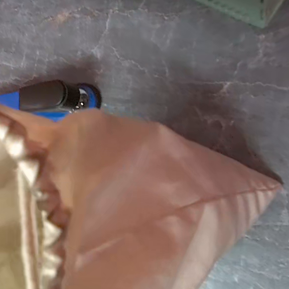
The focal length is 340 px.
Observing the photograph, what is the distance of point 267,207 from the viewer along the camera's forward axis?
33.3 cm

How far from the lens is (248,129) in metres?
0.34

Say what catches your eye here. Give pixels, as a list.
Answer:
- soil bag (128, 214)

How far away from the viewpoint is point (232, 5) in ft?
1.06

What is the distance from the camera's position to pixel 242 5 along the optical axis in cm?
31.6

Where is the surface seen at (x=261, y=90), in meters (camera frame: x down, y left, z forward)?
(-0.043, -0.091, 0.340)

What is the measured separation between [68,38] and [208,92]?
165 millimetres

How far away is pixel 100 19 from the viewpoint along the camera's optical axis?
383 mm

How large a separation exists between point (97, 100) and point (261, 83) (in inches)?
5.83

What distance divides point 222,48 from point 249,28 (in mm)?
25

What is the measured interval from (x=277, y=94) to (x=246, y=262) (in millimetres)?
136

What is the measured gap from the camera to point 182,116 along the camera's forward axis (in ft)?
1.16

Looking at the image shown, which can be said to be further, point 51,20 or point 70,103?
point 51,20

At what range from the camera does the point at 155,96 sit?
36.2 cm

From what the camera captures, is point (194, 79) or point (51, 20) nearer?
point (194, 79)

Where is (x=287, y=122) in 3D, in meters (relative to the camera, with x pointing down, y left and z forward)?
(-0.016, -0.108, 0.334)

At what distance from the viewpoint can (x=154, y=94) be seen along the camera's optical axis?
0.36 m
